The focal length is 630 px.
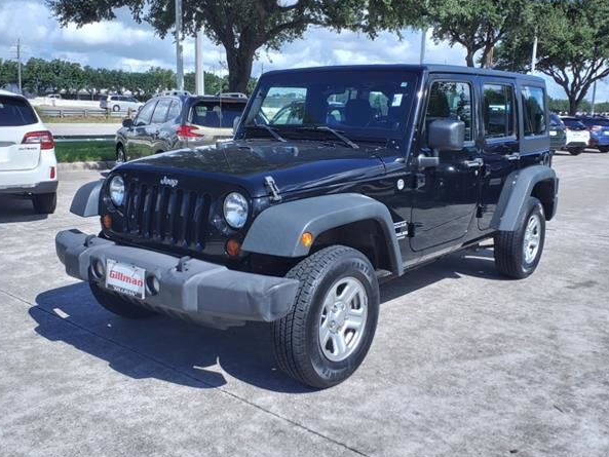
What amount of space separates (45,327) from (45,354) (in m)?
0.53

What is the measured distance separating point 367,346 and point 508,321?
5.13 ft

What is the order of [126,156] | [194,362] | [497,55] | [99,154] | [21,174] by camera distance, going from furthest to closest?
[497,55]
[99,154]
[126,156]
[21,174]
[194,362]

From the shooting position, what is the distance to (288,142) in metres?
4.64

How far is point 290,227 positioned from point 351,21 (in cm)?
1466

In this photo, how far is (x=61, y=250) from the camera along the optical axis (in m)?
4.05

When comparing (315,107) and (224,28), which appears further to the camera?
(224,28)

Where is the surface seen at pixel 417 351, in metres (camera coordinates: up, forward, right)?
(-0.83, 4.26, 0.76)

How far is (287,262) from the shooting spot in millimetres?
3604

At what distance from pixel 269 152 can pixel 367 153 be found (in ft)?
2.12

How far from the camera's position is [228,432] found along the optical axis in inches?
127

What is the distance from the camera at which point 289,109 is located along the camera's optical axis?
4924 millimetres

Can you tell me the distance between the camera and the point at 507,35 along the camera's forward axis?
87.9 feet

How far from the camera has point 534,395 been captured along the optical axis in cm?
365

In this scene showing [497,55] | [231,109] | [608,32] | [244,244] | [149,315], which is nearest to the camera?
[244,244]

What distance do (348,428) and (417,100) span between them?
7.47 ft

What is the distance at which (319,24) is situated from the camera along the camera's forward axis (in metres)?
17.7

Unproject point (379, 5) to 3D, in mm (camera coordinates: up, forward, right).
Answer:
(5776, 16288, 1943)

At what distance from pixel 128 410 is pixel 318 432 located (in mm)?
1054

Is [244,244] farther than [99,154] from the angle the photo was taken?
No

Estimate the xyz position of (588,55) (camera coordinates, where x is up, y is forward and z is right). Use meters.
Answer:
(9.47, 34.53, 15.60)

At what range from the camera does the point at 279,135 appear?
481 cm

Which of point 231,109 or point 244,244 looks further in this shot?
point 231,109
